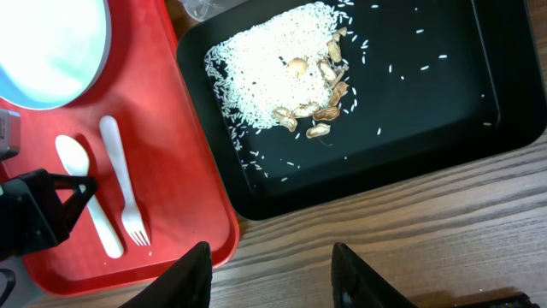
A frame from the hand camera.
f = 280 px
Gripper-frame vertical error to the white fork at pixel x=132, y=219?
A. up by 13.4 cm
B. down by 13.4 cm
B
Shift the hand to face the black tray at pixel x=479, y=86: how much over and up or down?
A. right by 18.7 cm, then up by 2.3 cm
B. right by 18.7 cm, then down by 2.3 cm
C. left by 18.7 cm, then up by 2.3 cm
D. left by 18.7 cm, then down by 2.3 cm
A
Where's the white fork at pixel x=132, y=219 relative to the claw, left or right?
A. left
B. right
A
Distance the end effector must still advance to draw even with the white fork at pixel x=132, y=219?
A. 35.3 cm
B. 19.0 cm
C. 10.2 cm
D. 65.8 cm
B
